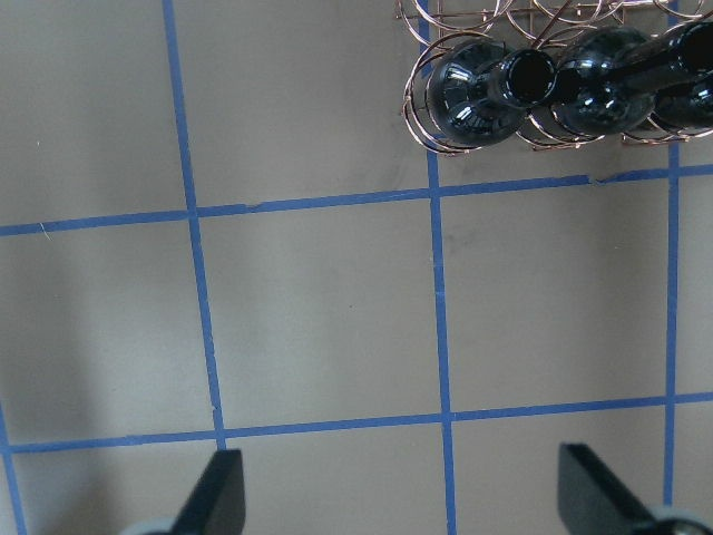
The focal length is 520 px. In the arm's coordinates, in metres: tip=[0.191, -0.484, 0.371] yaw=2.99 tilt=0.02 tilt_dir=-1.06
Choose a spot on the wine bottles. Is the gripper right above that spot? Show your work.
Wine bottles: pixel (480, 94)
Where the gripper would land: (375, 288)
Gap right in the image: about 0.064 m
Gap up in the image: about 0.147 m
Image right, in the arm's axes = (cos(yaw), sin(yaw)) = (cos(2.99), sin(2.99)) = (-0.989, 0.151)
Image up, in the arm's axes = (-sin(yaw), cos(yaw)) = (-0.151, -0.989)
Move = gap right * image right + gap up * image up = 0.064 * (-0.989, 0.151) + 0.147 * (-0.151, -0.989) = (-0.085, -0.136) m
New position = tip + move = (0.191, -0.484) + (-0.085, -0.136) = (0.106, -0.620) m
Distance to move = sqrt((-0.085)^2 + (-0.136)^2) = 0.160 m
Lined up (within 0.02 m)? 0.160 >= 0.02, so no
